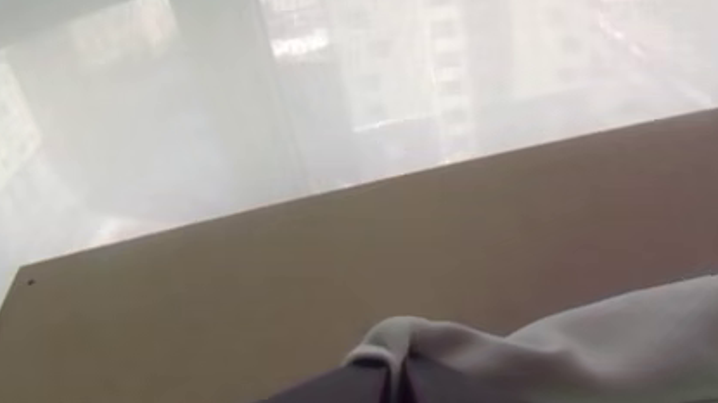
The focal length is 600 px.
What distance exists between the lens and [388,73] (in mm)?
608

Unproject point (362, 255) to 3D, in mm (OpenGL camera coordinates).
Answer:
(2, -32, -360)

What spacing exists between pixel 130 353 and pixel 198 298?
56mm

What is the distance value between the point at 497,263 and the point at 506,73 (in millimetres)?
343

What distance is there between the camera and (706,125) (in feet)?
1.299

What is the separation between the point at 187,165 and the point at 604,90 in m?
0.477

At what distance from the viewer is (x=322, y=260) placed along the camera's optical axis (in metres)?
0.365

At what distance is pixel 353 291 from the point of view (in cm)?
33.7

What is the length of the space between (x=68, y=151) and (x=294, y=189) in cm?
26.7

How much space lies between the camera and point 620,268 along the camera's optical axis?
303 millimetres

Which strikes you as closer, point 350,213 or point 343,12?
point 350,213

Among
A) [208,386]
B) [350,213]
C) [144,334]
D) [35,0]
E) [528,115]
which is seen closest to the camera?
[208,386]

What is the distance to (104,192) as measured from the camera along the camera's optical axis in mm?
651

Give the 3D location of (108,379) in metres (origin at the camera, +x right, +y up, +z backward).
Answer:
(-0.149, -0.103, -0.318)

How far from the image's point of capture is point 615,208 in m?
0.344

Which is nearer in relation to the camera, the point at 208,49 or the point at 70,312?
the point at 70,312

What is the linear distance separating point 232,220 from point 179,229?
1.71 inches

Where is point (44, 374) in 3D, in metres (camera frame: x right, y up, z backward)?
(-0.201, -0.108, -0.330)

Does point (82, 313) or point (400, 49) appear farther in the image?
point (400, 49)

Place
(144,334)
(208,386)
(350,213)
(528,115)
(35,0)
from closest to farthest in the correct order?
(208,386)
(144,334)
(350,213)
(35,0)
(528,115)

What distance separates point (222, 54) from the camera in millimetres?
581

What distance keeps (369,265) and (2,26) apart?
1.576ft

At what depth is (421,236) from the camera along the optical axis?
36.5cm
